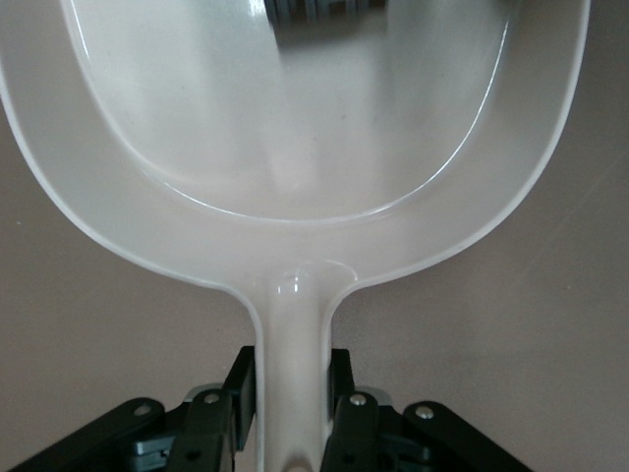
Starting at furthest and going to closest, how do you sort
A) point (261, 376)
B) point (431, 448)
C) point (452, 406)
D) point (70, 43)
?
1. point (452, 406)
2. point (70, 43)
3. point (261, 376)
4. point (431, 448)

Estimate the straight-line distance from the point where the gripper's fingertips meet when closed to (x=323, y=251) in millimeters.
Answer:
59

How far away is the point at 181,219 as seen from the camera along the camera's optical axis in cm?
17.1

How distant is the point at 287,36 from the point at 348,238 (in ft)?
0.313

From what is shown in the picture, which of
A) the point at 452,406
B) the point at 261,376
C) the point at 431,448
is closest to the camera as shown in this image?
the point at 431,448

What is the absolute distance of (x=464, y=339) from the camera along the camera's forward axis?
0.221 metres

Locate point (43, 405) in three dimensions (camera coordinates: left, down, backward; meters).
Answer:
(0.167, 0.101, -0.230)

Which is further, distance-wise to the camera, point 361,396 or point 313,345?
point 313,345

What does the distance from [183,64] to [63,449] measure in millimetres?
154

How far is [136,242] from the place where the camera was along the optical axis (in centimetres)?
14.8

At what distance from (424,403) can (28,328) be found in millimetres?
225

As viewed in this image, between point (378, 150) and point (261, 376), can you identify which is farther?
point (378, 150)

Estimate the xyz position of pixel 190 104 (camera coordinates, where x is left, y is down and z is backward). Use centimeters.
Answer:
(5.9, -6.3, -17.6)

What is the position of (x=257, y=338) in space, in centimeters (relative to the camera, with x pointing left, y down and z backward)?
(2.2, 3.7, -14.1)

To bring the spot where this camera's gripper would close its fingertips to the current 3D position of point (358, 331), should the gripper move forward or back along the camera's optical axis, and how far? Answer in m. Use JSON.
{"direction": "forward", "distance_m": 0.055}

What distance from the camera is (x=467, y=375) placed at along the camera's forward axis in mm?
227

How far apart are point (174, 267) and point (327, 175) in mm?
82

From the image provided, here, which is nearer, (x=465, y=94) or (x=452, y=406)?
(x=465, y=94)

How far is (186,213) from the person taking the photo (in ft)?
0.574

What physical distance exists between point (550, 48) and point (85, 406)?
1.026ft

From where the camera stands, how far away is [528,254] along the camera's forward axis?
209mm

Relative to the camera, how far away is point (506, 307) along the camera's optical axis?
216 millimetres

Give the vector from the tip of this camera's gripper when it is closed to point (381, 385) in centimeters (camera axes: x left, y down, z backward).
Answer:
(-4.9, 2.5, -6.4)

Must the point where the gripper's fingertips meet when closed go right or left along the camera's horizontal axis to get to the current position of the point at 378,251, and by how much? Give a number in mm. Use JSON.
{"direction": "right", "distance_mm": 37}

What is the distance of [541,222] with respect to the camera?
8.04 inches

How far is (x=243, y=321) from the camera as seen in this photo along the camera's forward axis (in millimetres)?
218

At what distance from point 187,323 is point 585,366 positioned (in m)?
0.237
